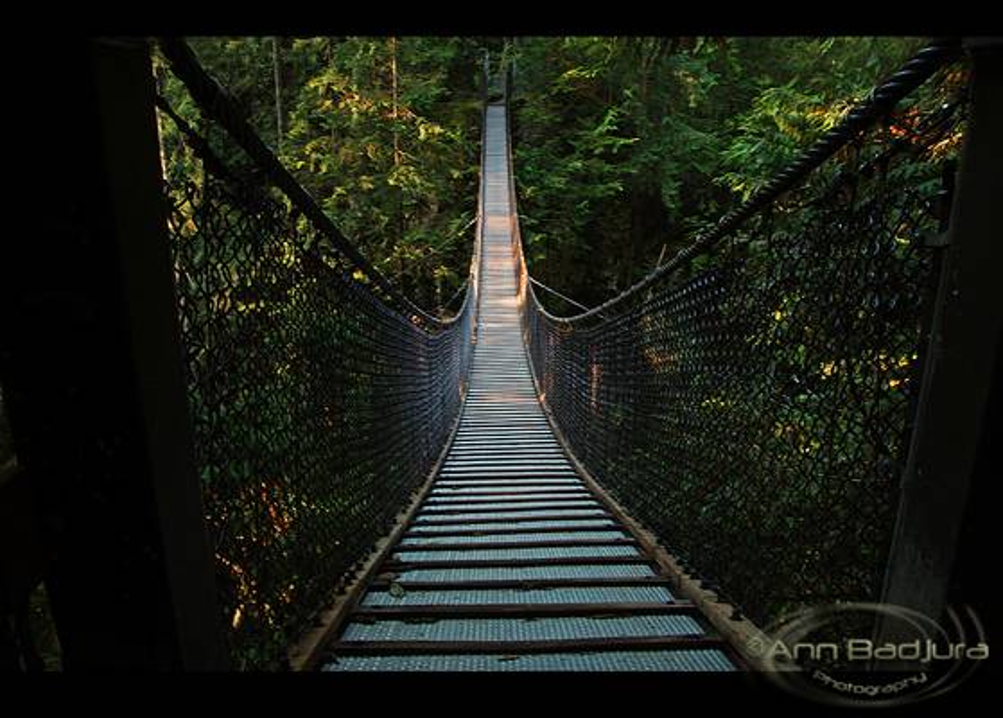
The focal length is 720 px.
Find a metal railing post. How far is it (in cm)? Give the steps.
Pixel: (955, 363)
Endpoints: (890, 638), (998, 40)
Span in pixels = sqrt((998 - 890)^2 + (638 - 40)^2) = 608 px
Actual span: about 135.0 cm
Depth = focal length * actual span / span in pixels = 720 * 135.0 / 608 = 159.9 cm
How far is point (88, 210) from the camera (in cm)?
142.7
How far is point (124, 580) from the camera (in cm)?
154.1
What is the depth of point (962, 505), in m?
1.565
